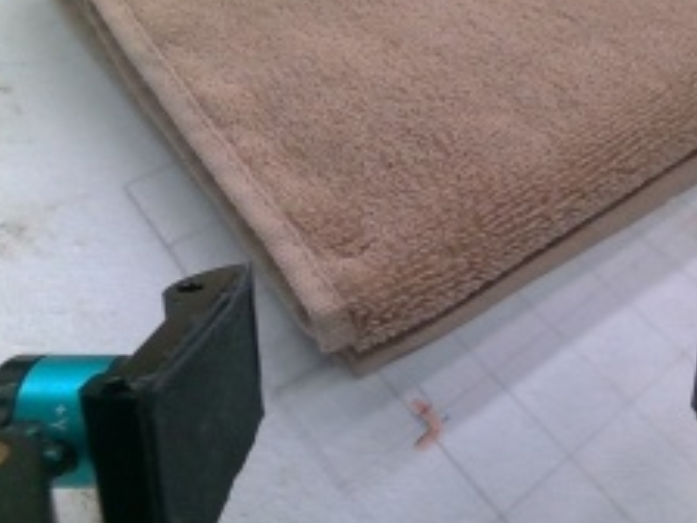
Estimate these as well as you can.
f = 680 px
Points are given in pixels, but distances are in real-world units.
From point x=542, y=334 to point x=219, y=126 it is 0.09 meters.
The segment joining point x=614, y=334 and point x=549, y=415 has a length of 0.03 meters.
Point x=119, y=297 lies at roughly 0.16 meters from the camera.
